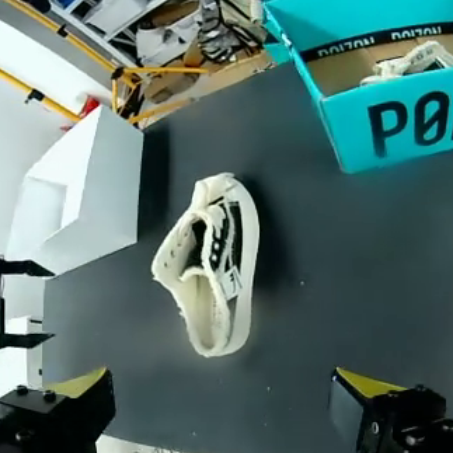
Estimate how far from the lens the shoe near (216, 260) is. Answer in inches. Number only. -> 13.8
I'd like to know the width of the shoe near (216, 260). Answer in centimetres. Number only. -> 13.3
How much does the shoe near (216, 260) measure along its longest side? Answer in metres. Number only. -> 0.242
